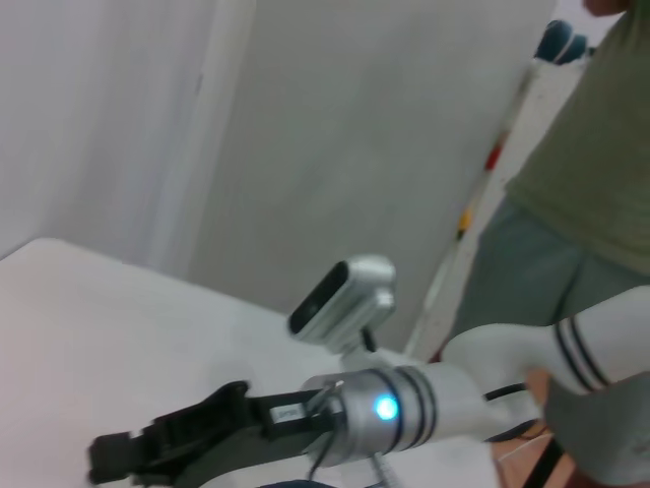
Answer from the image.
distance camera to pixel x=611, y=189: 796 mm
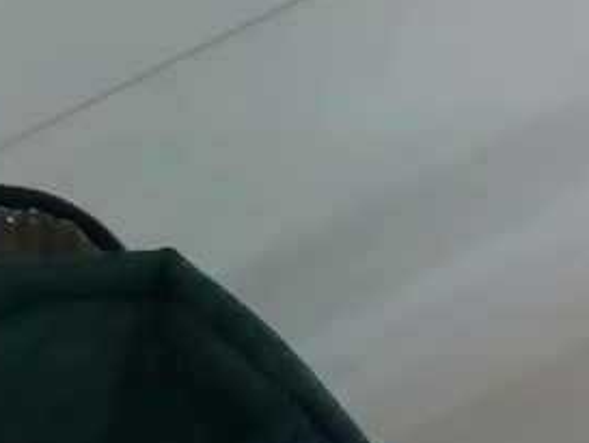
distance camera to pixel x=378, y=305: 1165 mm
